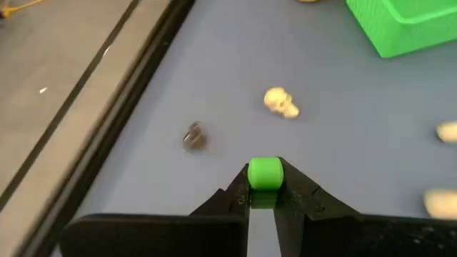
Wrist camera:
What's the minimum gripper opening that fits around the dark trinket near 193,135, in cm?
Around 2.1 cm, I'd say.
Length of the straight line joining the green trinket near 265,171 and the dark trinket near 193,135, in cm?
approx 13.8 cm
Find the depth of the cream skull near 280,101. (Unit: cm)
Approximately 21.1 cm.
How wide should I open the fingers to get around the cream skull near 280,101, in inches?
I'd put it at 0.9 in.
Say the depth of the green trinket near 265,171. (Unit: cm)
Around 8.5 cm.
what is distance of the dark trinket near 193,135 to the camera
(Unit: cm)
The depth is 21.5 cm.
